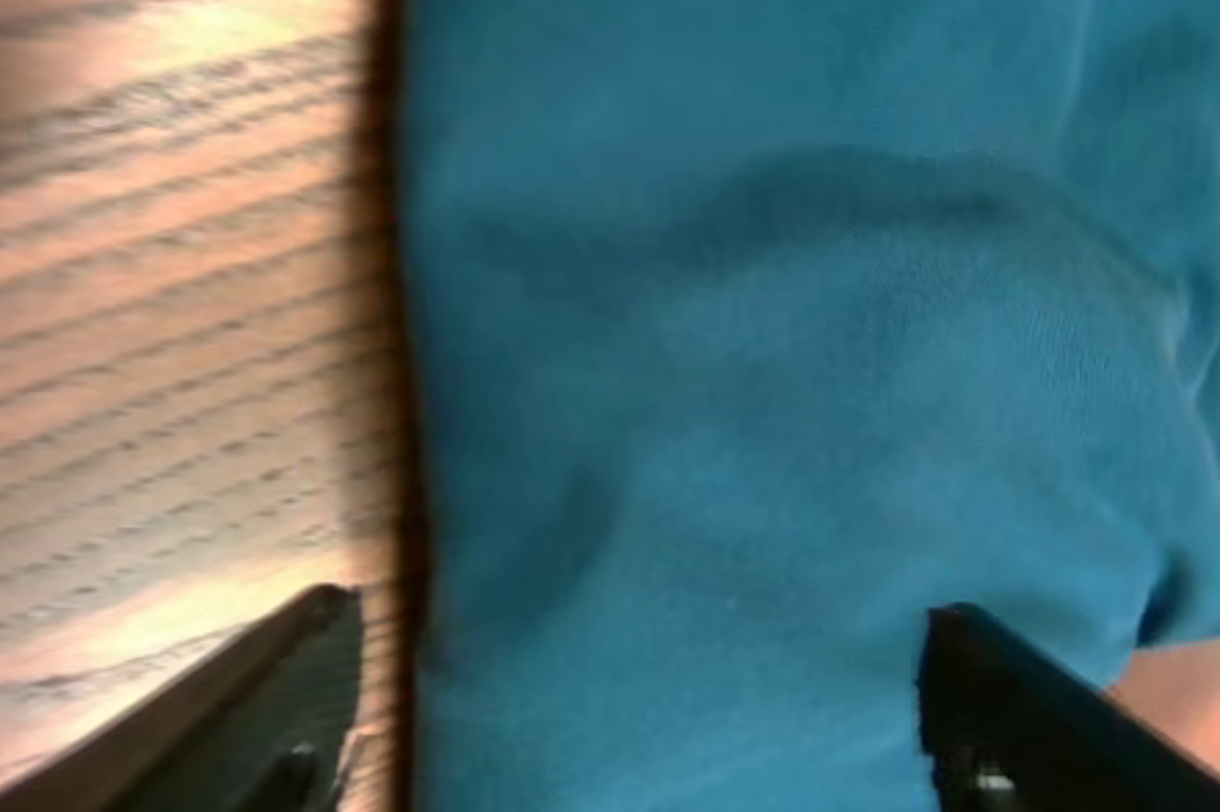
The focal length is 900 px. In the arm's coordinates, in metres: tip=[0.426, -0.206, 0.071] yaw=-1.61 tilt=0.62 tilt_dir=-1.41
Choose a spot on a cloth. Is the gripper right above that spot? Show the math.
Cloth: at (895, 125)
Going straight down, the gripper lands at: (444, 440)
Error right in the picture ≈ 0.096 m
Error up in the picture ≈ 0.041 m
Picture right, in the arm's axes = (cos(yaw), sin(yaw)) = (cos(-1.61), sin(-1.61)) = (-0.039, -0.999)
Picture up, in the arm's axes = (-sin(yaw), cos(yaw)) = (0.999, -0.039)
Move = error right * picture right + error up * picture up = 0.096 * (-0.039, -0.999) + 0.041 * (0.999, -0.039) = (0.037, -0.098) m
Goal = tip + move = (0.426, -0.206) + (0.037, -0.098) = (0.463, -0.304) m
Distance to move = sqrt(0.037^2 + (-0.098)^2) = 0.105 m
Lined up (within 0.02 m)? 0.105 >= 0.02, so no
